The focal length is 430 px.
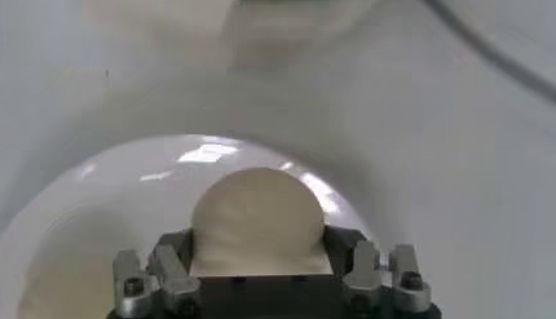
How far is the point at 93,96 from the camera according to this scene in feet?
1.082

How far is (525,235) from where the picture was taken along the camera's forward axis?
0.384 meters

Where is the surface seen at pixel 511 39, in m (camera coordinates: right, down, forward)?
(0.211, -0.109, 0.397)

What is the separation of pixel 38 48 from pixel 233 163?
0.180 m

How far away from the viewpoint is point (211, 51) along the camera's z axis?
34.9cm

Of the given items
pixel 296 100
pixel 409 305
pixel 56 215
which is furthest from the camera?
pixel 296 100

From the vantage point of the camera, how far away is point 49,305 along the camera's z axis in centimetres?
30.6

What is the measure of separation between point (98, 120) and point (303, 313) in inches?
9.95

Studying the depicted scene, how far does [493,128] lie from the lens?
0.387 m

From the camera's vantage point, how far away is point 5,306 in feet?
0.969

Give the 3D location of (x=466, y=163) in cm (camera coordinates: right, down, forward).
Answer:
(16.2, 0.3, 38.0)

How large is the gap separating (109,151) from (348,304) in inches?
8.87

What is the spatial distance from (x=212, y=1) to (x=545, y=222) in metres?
0.364

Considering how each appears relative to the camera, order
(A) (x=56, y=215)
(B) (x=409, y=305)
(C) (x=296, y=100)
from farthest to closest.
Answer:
(C) (x=296, y=100) → (A) (x=56, y=215) → (B) (x=409, y=305)

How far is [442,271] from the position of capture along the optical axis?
0.369m

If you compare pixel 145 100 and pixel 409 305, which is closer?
pixel 409 305

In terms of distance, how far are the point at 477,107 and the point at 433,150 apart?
0.057m

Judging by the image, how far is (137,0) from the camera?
0.510 ft

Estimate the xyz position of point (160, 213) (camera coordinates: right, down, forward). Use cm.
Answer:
(-9.0, 4.2, 32.6)

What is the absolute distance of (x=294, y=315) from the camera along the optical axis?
5.45 inches

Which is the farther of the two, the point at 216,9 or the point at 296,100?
the point at 296,100

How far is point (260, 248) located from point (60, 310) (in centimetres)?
18.3
